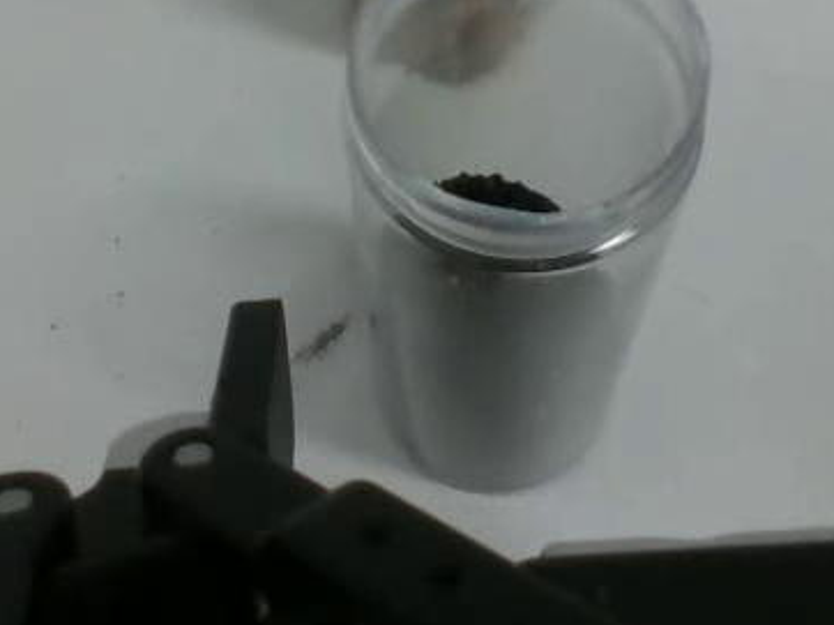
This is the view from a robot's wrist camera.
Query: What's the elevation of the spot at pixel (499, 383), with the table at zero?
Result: Around 9.9 cm.
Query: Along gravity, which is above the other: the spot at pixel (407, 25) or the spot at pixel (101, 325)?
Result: The spot at pixel (407, 25).
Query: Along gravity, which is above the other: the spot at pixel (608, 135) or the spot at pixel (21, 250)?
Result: The spot at pixel (608, 135).
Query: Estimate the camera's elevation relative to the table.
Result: Around 37.9 cm.
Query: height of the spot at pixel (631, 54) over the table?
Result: Around 17.8 cm.
